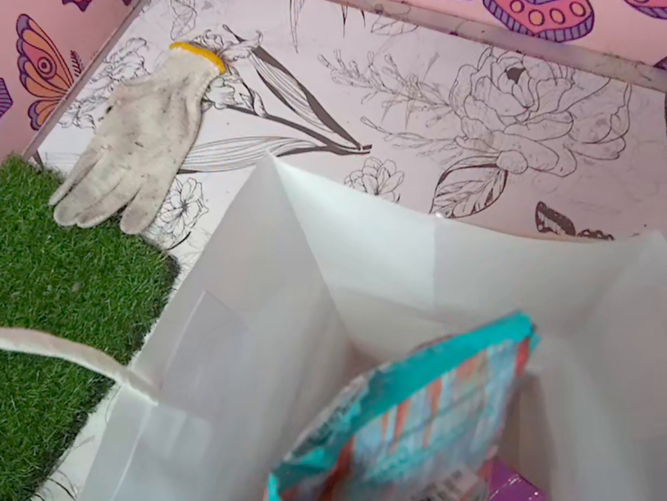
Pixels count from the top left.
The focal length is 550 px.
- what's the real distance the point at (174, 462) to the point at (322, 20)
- around 47.0 centimeters
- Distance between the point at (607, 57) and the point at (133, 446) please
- around 48.3 centimeters
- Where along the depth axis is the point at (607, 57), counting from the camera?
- around 49.1 centimeters
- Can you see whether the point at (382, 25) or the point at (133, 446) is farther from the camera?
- the point at (382, 25)
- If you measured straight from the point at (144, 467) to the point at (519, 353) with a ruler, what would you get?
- around 11.5 centimeters
